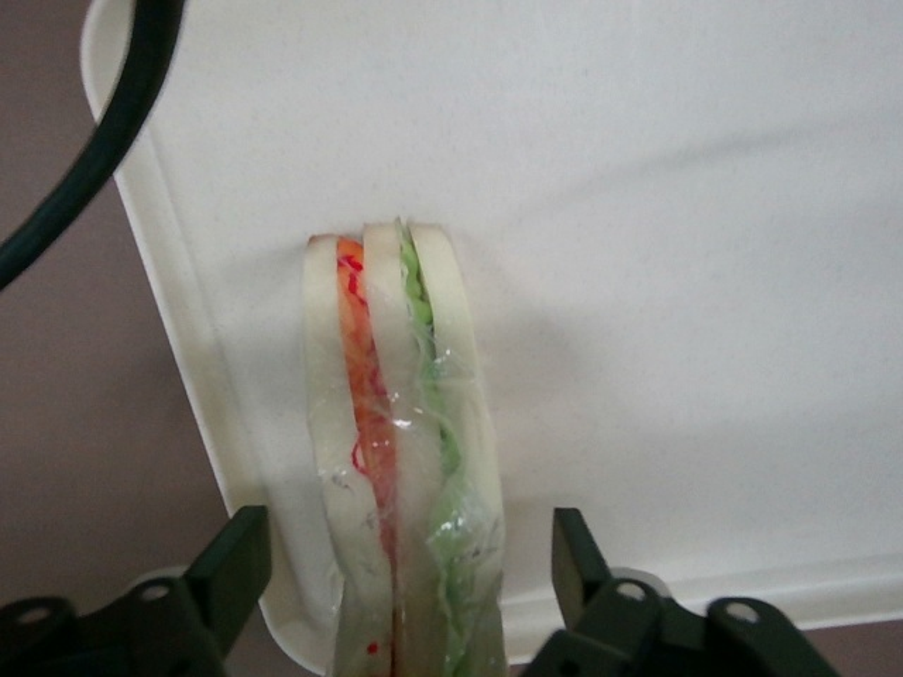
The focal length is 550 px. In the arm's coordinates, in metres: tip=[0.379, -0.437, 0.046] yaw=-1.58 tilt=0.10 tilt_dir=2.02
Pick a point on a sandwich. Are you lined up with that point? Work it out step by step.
Sandwich: at (401, 467)
Where the gripper would land: (414, 521)
Gap right in the picture ≈ -0.002 m
Gap up in the picture ≈ 0.021 m
Picture right, in the arm's axes = (cos(yaw), sin(yaw)) = (cos(-1.58), sin(-1.58)) = (-0.009, -1.000)
Picture up, in the arm's axes = (-sin(yaw), cos(yaw)) = (1.000, -0.009)
Move = gap right · picture right + gap up · picture up = -0.002 · (-0.009, -1.000) + 0.021 · (1.000, -0.009) = (0.021, 0.002) m
New position = tip + move = (0.379, -0.437) + (0.021, 0.002) = (0.400, -0.435) m
Distance to move = √(0.021² + 0.002²) = 0.021 m
Lined up (within 0.02 m)? 0.021 ≥ 0.02, so no
